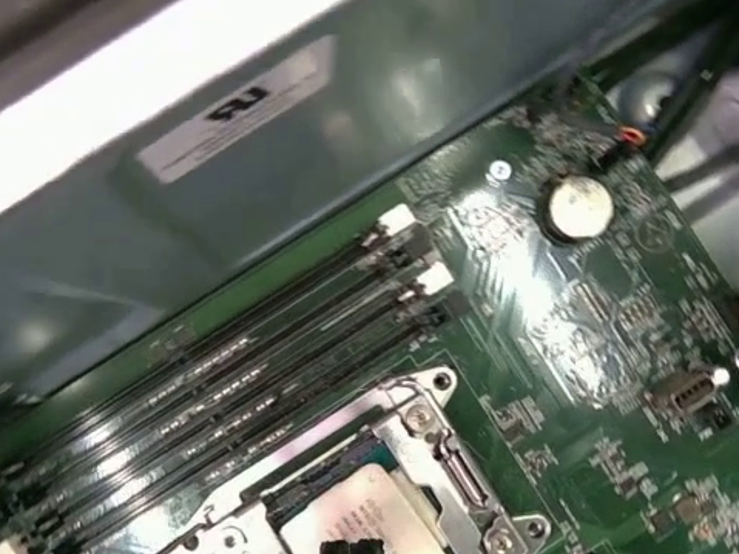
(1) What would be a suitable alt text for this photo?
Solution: A close view of a green computer motherboard with a processor, long memory slots and a round silver battery inside a metal case.
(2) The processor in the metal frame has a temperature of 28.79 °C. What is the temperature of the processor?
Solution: The processor's temperature is 28.79 °C.
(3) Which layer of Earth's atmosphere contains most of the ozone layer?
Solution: The stratosphere
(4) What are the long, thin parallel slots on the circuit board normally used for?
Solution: Holding memory modules
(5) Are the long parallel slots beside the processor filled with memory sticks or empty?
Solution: Empty
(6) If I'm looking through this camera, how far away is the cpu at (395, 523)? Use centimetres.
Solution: About 18.7 centimetres from the camera.
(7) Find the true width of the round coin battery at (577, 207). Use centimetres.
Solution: Approximately 2.3 centimetres.
